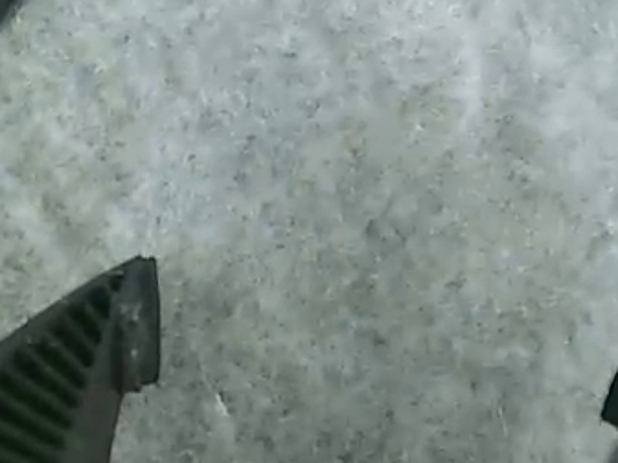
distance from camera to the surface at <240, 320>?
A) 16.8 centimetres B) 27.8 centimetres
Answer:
A) 16.8 centimetres
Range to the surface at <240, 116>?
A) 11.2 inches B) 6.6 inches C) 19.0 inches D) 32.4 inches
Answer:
B) 6.6 inches
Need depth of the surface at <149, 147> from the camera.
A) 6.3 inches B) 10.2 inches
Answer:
A) 6.3 inches
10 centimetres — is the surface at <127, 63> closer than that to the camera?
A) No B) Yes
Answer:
A) No
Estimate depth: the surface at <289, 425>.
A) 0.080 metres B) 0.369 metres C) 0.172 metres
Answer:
C) 0.172 metres
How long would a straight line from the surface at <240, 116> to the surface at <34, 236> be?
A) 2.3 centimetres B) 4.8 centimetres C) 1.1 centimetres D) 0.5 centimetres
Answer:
B) 4.8 centimetres
